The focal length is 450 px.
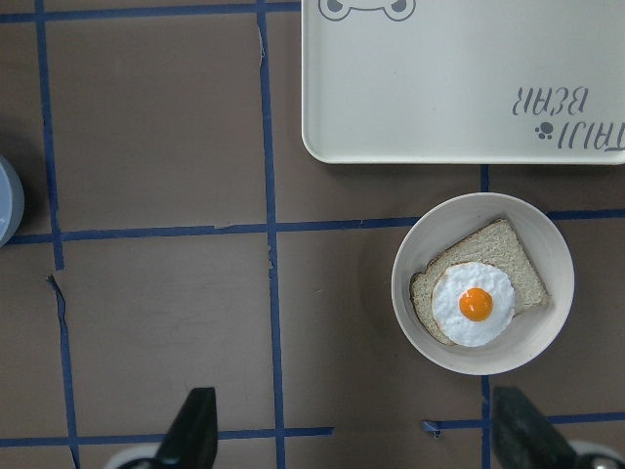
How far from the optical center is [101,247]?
504 mm

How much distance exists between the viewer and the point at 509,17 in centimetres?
48.9

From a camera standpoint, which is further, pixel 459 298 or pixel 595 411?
pixel 595 411

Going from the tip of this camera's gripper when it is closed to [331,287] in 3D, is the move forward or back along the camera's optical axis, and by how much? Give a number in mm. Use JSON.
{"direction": "forward", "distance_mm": 350}

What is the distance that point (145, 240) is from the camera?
504 millimetres

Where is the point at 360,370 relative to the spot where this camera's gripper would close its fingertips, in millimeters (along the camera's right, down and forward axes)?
(40, 96, 357)

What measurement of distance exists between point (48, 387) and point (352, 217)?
39.6 cm

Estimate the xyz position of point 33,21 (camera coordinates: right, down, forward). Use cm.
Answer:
(-30.4, -23.1, 48.6)

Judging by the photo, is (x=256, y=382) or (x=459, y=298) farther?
(x=256, y=382)

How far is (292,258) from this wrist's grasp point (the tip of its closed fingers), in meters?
0.350

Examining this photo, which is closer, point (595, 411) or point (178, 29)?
point (178, 29)

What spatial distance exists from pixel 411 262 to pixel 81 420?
0.416m

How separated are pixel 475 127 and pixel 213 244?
0.316 metres

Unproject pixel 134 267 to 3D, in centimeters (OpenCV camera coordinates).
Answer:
(-20.2, 3.4, 50.6)

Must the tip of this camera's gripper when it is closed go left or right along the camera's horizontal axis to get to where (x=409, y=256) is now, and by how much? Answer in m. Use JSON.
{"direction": "right", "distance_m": 0.090}

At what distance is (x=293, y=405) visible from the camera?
20.45 inches

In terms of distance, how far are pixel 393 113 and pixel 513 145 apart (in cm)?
13.7

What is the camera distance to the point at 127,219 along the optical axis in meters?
0.502

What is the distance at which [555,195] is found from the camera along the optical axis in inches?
19.95

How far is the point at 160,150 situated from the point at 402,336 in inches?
13.41

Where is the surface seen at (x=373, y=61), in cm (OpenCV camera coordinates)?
(6.3, -19.0, 49.1)

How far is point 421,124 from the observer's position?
496 mm

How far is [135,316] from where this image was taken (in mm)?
510

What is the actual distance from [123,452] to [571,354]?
0.529m

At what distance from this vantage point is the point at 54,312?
508 millimetres
